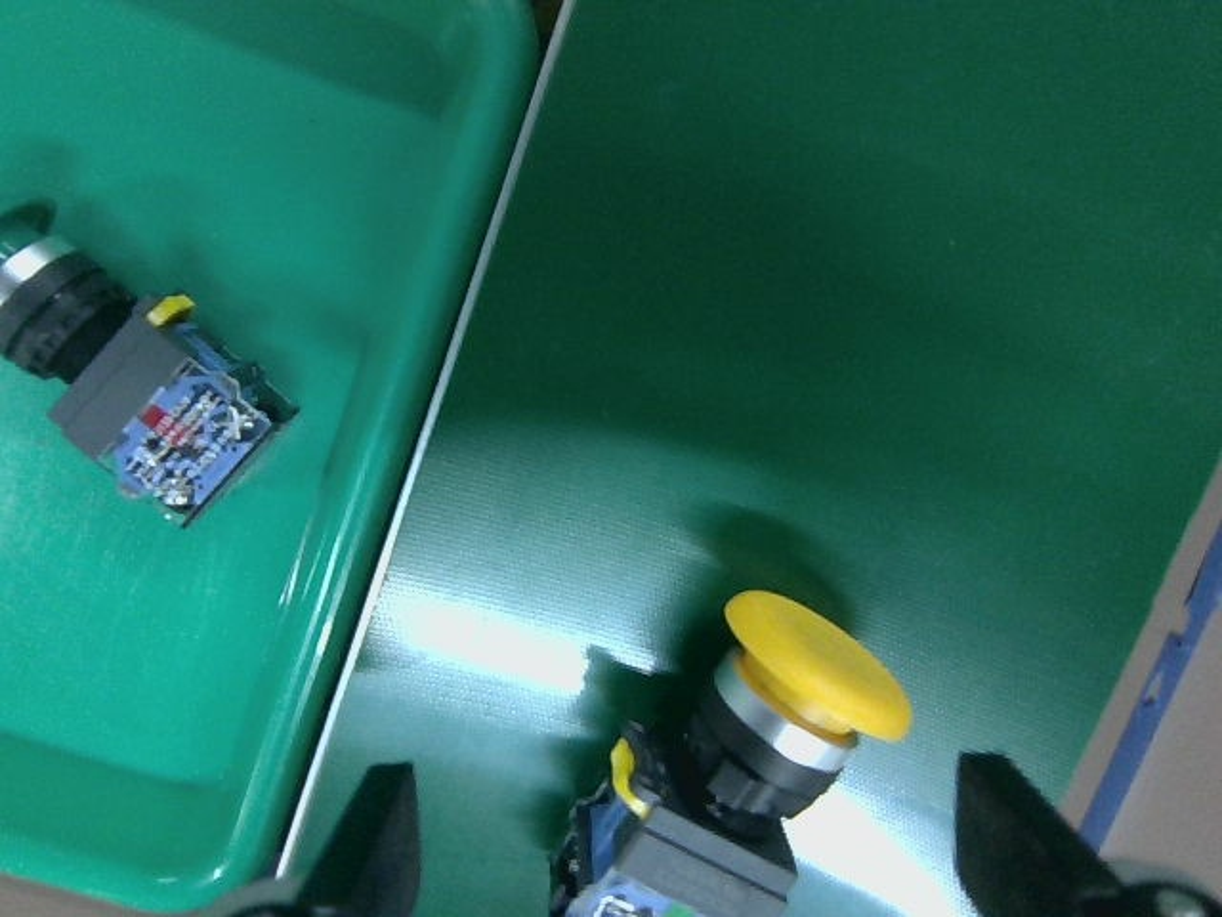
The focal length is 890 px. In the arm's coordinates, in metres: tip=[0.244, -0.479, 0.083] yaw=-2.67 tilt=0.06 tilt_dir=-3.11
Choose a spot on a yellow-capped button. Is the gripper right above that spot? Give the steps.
Yellow-capped button: pixel (821, 679)
Spot straight below the gripper: (673, 750)
Gap right in the picture: about 0.024 m
Gap up in the picture: about 0.019 m
Picture right, in the arm's axes = (cos(yaw), sin(yaw)) = (cos(-2.67), sin(-2.67)) = (-0.891, -0.454)
Picture up, in the arm's axes = (-sin(yaw), cos(yaw)) = (0.454, -0.891)
Move = gap right * picture right + gap up * picture up = 0.024 * (-0.891, -0.454) + 0.019 * (0.454, -0.891) = (-0.013, -0.028) m
New position = tip + move = (0.244, -0.479) + (-0.013, -0.028) = (0.231, -0.507) m
Distance to move = sqrt((-0.013)^2 + (-0.028)^2) = 0.031 m
Lined up (within 0.02 m)? 0.031 >= 0.02, so no
